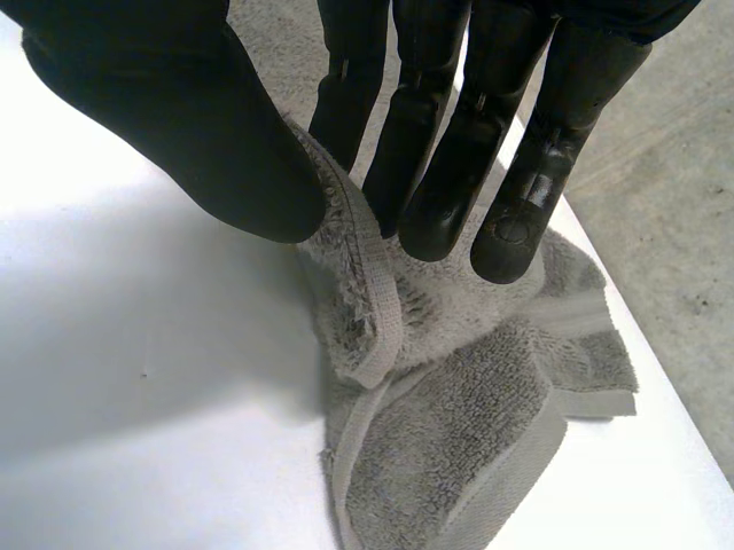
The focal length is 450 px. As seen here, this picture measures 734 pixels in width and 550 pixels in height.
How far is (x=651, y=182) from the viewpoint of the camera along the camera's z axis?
575 mm

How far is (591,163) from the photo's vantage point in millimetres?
623

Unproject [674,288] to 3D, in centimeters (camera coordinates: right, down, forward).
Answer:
(39.1, 2.1, 56.1)

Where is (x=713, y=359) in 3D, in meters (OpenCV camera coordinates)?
(0.421, 0.106, 0.537)

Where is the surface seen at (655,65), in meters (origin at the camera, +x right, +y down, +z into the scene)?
(0.373, -0.262, 0.570)

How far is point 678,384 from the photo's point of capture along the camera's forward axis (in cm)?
56.0

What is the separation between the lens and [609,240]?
1.999 feet

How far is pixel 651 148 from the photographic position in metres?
0.574

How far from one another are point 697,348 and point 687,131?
0.878 feet

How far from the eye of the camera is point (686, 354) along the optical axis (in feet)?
1.819

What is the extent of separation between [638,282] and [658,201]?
0.107 meters

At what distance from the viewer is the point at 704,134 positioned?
538mm

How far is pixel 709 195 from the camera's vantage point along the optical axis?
53.7 centimetres

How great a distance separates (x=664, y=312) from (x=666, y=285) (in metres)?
0.034

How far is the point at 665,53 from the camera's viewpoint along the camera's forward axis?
22.17 inches

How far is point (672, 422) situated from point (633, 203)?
27.3 centimetres
